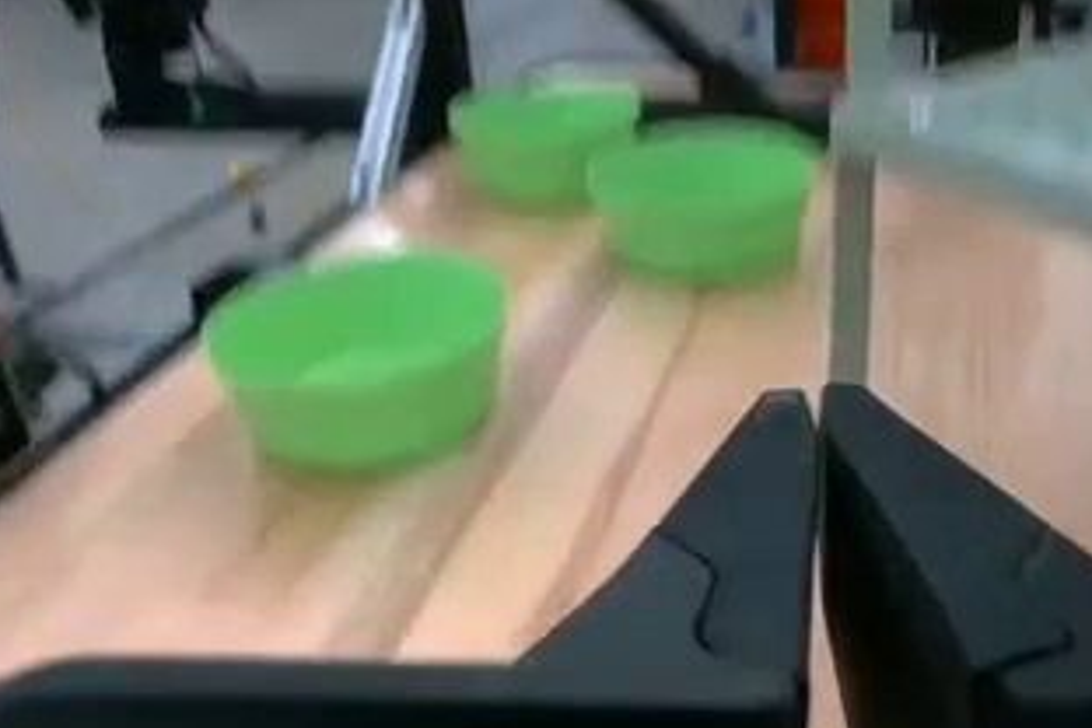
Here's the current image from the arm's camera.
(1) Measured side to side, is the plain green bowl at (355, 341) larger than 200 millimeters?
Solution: no
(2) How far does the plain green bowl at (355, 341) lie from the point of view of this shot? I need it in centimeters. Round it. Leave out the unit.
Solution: 51
